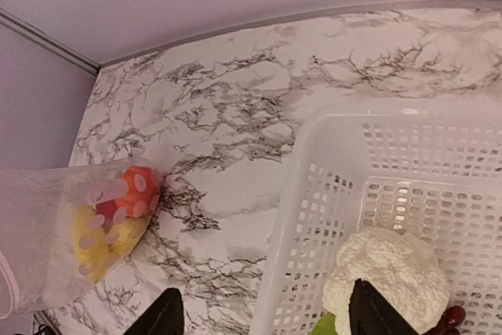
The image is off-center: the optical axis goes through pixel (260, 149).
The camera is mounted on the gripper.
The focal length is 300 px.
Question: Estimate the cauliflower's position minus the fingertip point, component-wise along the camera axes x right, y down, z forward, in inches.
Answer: (4.3, 1.5, 4.6)

